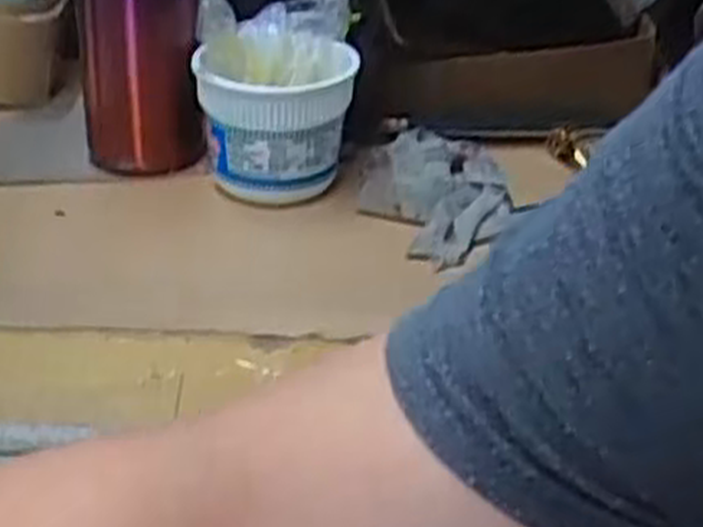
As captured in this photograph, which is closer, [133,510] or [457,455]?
[457,455]

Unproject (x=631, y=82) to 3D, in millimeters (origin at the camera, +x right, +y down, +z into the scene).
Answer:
(183, -119, 750)

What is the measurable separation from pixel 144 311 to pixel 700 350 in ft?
1.19

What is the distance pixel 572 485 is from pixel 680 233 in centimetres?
5.3

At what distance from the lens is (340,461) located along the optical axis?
0.806 feet

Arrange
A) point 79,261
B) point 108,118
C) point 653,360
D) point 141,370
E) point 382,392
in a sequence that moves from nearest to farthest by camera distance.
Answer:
point 653,360, point 382,392, point 141,370, point 79,261, point 108,118

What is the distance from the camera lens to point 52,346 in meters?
0.50

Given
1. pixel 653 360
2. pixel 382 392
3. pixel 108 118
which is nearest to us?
pixel 653 360

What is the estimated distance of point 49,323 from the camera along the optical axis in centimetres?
52.2

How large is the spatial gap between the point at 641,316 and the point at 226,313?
0.35 meters

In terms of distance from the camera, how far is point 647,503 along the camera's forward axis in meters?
0.22

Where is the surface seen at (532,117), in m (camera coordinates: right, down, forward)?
(0.115, -0.094, 0.726)

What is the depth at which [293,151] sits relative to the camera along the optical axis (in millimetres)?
617

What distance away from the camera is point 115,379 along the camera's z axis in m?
0.48

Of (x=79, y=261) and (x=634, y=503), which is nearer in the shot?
(x=634, y=503)

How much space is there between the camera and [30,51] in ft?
2.46

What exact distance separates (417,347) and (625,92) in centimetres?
54.9

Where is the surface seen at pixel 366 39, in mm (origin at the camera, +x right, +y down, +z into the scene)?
(9, -141, 703)

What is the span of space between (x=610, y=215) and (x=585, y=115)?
1.766ft

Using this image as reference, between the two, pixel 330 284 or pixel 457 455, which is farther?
pixel 330 284

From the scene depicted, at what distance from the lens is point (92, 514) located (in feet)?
0.84

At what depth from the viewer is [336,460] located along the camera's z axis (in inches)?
9.69

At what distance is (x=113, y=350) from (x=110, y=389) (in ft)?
0.10
